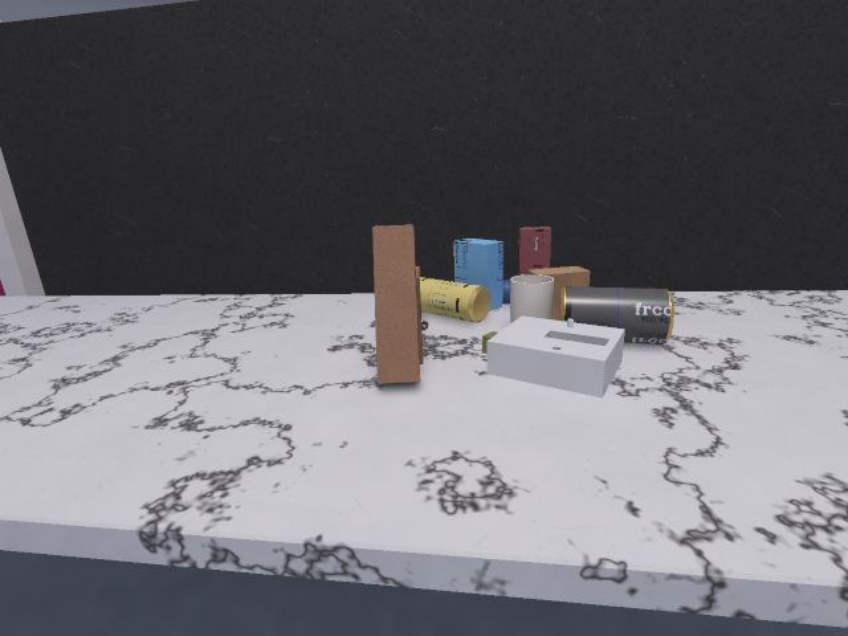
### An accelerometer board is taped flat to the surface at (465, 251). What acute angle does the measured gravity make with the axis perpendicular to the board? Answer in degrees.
90°

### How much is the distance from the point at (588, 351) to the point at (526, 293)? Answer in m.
0.149 m

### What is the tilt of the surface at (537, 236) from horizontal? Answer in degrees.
89°

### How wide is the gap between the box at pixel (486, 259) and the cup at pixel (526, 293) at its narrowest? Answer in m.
0.081 m

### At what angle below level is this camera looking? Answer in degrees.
17°

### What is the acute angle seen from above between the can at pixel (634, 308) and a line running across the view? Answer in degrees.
16°

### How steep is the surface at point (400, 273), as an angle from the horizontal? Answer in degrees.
66°

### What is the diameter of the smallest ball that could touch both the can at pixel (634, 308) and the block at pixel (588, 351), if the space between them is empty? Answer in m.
0.015 m

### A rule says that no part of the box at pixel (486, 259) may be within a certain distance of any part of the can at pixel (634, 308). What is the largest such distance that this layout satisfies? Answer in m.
0.127 m

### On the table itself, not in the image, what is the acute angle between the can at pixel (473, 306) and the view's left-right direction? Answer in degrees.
41°

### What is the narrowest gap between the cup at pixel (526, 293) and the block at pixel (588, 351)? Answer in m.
0.024 m

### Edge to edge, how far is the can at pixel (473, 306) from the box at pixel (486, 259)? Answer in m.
0.021 m

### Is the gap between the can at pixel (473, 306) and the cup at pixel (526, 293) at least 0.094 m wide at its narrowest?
no

